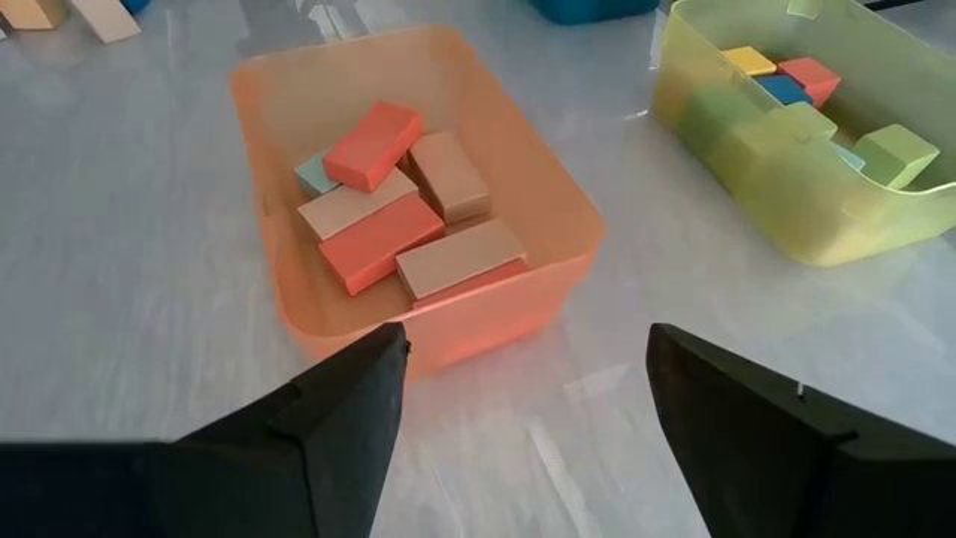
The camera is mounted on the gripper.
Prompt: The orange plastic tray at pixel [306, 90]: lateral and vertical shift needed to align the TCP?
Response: Left by 0.107 meters / up by 0.053 meters.

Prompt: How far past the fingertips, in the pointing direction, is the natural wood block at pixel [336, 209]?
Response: Approx. 0.157 meters.

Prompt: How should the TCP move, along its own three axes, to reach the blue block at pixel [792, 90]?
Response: Right by 0.195 meters / up by 0.054 meters / forward by 0.243 meters.

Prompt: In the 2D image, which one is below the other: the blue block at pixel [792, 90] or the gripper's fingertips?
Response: The gripper's fingertips.

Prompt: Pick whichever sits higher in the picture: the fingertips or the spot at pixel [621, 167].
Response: The spot at pixel [621, 167].

